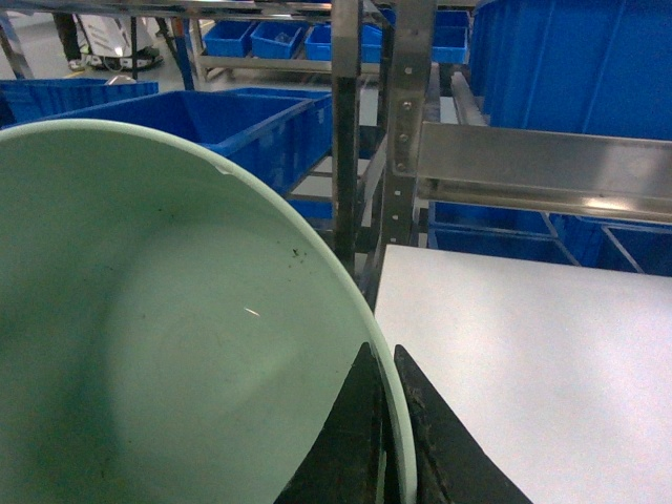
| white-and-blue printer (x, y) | no white-and-blue printer in this image |
| distance from point (4, 293) to the white table at (525, 356) | 47.5 cm |
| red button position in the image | not in frame |
| steel tray rail (x, y) | (537, 168) |
| pale green bowl position in the image | (159, 336) |
